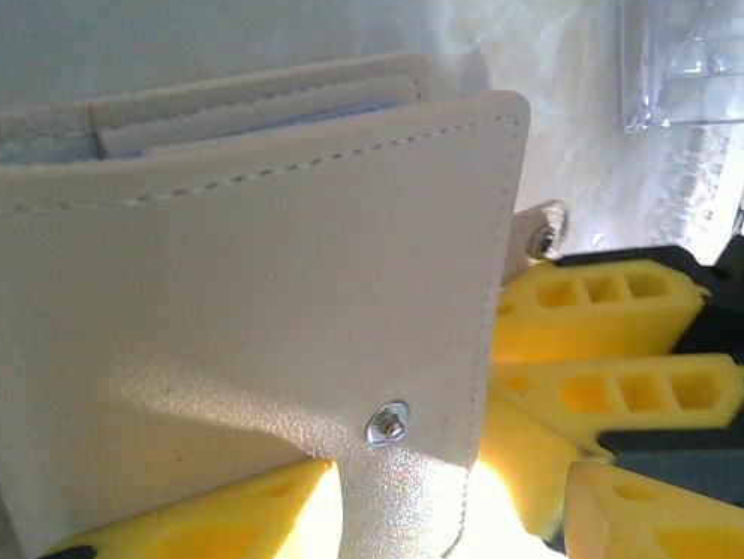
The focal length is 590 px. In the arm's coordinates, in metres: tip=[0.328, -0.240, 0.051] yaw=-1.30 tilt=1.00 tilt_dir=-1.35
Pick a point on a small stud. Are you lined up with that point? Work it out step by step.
Small stud: at (385, 423)
Spot straight below the gripper: (389, 457)
Error right in the image: about 0.000 m
Error up in the image: about 0.007 m
Image right, in the arm's axes = (cos(yaw), sin(yaw)) = (cos(-1.30), sin(-1.30)) = (0.267, -0.964)
Image up, in the arm's axes = (-sin(yaw), cos(yaw)) = (0.964, 0.267)
Move = error right * image right + error up * image up = 0.000 * (0.267, -0.964) + 0.007 * (0.964, 0.267) = (0.007, 0.002) m
Target = tip + move = (0.328, -0.240) + (0.007, 0.002) = (0.335, -0.238) m
Distance to move = sqrt(0.007^2 + 0.002^2) = 0.007 m
Lined up (within 0.02 m)? 0.007 < 0.02, so yes
